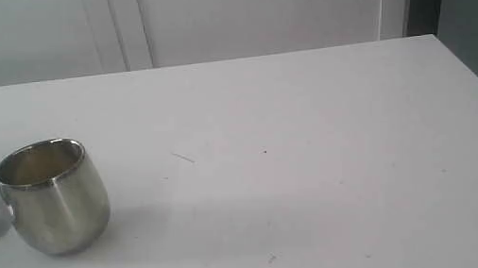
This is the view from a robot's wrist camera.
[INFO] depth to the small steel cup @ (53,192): 33.9 centimeters.
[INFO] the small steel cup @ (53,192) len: 9.5 centimeters.
